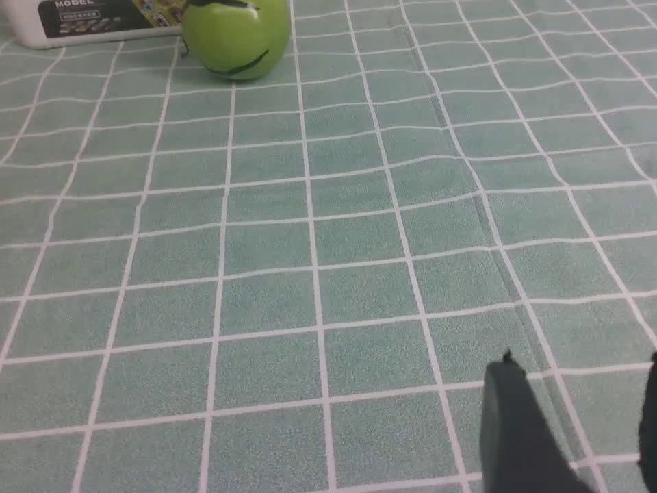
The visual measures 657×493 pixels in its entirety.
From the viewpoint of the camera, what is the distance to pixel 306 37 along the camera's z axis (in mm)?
497

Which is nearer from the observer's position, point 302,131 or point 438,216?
point 438,216

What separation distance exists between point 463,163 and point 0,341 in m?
0.262

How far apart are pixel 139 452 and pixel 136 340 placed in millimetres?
57

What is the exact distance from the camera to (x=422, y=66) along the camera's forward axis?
0.450 metres

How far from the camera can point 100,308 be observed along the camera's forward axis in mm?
305

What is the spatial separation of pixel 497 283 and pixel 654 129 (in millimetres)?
163

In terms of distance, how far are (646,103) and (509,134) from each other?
9.3 cm

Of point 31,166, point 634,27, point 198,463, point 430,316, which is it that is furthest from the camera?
point 634,27

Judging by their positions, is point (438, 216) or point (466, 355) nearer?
point (466, 355)

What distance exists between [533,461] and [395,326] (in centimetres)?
20.2

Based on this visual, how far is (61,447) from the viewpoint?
25.2cm

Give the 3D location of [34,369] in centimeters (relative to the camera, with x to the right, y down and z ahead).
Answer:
(-13.3, 5.5, 28.1)

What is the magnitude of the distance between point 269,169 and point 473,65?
17.5 centimetres

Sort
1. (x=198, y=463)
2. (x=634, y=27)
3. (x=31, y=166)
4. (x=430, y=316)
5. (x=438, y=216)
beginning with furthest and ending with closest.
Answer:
(x=634, y=27), (x=31, y=166), (x=438, y=216), (x=430, y=316), (x=198, y=463)

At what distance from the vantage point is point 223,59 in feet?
1.362

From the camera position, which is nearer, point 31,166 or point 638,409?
point 638,409

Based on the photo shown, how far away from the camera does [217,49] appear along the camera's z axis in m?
0.408

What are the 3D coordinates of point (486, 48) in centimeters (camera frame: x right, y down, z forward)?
(11.7, -14.6, 46.0)

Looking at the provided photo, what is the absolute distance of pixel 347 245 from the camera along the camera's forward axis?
323mm

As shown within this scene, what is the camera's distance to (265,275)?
1.025 feet

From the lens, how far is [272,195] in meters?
0.358

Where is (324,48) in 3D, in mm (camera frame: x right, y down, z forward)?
(-3, -153, 481)
